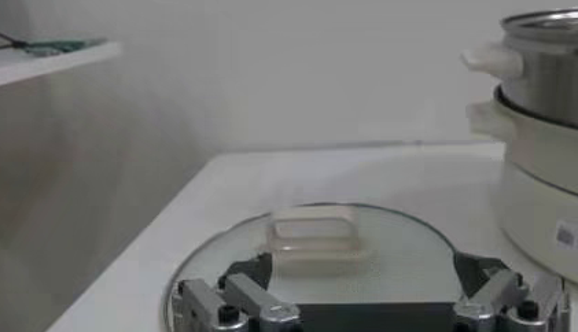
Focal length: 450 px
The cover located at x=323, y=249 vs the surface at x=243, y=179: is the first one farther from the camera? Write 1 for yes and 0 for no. 0
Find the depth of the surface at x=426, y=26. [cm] I'd say 68.8 cm.
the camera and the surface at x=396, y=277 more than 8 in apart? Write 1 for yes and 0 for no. 1
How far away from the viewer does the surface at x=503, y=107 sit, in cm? I'd say 40.6 cm.
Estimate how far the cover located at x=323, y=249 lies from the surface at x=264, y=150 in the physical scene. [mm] The distance is about 415 mm.
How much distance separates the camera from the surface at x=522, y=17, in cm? 46.2 cm or so.
